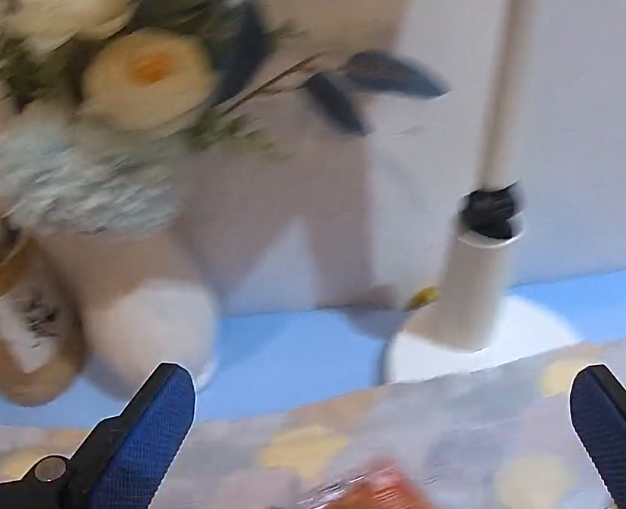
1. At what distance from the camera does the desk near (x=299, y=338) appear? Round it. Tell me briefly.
The depth at the desk near (x=299, y=338) is 37 cm.
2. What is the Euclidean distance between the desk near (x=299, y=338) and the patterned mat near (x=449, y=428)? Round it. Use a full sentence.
The distance separating the desk near (x=299, y=338) and the patterned mat near (x=449, y=428) is roughly 15 cm.
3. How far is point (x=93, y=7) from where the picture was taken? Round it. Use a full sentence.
From the viewpoint of this photo, point (x=93, y=7) is 16 cm away.
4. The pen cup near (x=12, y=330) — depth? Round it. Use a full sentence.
Looking through the camera, the pen cup near (x=12, y=330) is about 27 cm away.
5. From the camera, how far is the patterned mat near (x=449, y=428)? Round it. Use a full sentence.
The distance between the lens and the patterned mat near (x=449, y=428) is 26 cm.
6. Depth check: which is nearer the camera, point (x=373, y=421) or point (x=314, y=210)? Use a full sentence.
Looking at point (x=373, y=421) and point (x=314, y=210), the camera sits closer to point (x=373, y=421).
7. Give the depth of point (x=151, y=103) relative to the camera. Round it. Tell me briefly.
The image puts point (x=151, y=103) at a depth of 18 cm.
